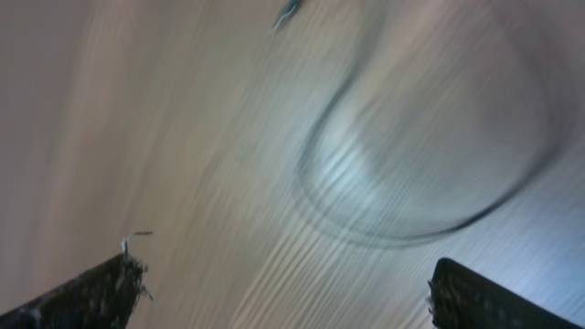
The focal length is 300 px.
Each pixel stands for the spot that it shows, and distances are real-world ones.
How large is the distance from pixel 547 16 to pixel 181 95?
36.6 cm

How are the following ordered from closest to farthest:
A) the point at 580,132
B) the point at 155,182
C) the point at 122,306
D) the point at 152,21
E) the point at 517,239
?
the point at 122,306
the point at 580,132
the point at 517,239
the point at 152,21
the point at 155,182

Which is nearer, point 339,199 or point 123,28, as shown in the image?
point 339,199

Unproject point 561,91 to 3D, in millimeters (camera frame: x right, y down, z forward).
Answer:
(223, -58, 241)

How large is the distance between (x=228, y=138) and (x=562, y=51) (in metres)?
0.32

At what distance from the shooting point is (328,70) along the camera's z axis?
30.1cm

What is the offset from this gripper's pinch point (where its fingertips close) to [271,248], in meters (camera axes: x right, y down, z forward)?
(-0.022, 0.068, 0.265)

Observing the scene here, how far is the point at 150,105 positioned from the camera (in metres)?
0.38

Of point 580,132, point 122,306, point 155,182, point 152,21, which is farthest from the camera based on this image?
point 155,182

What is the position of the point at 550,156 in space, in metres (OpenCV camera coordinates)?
(0.222, -0.005, 0.251)

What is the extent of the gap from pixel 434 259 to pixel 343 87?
0.644 ft

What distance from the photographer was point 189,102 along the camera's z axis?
1.191ft

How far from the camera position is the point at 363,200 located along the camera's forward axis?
31.2cm

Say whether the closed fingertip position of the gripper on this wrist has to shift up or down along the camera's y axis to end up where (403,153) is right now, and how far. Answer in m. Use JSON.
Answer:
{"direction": "up", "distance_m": 0.044}

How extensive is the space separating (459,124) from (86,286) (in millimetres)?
292

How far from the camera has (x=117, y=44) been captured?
1.263 feet

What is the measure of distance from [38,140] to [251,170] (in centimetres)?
34.0

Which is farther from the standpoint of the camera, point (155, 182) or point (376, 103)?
point (155, 182)

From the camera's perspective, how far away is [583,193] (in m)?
0.25

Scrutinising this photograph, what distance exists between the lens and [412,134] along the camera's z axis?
28.5cm

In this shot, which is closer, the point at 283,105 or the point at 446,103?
the point at 446,103

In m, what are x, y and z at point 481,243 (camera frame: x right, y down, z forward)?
(0.182, 0.077, 0.281)

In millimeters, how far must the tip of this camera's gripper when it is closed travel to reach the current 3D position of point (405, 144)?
230

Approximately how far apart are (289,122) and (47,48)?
0.34 metres

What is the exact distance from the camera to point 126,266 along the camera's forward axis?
0.277 ft

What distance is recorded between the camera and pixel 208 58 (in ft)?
1.13

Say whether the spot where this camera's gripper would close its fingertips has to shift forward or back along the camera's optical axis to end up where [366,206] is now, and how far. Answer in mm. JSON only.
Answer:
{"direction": "forward", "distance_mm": 217}
